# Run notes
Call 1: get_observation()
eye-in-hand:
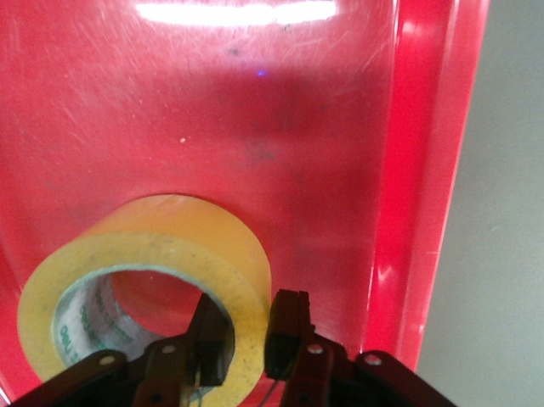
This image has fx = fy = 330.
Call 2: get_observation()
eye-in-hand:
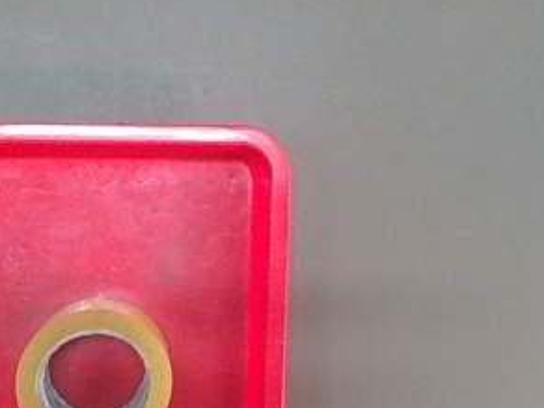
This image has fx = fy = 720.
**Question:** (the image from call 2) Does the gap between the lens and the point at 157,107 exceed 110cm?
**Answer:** no

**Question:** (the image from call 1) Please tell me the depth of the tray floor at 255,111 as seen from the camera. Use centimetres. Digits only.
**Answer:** 16

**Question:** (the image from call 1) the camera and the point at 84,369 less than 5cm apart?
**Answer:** no

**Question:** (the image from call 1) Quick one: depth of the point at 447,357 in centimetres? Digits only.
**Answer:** 23

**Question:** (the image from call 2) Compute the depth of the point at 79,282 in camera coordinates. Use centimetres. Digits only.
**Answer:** 53

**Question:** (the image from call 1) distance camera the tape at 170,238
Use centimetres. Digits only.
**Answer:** 12

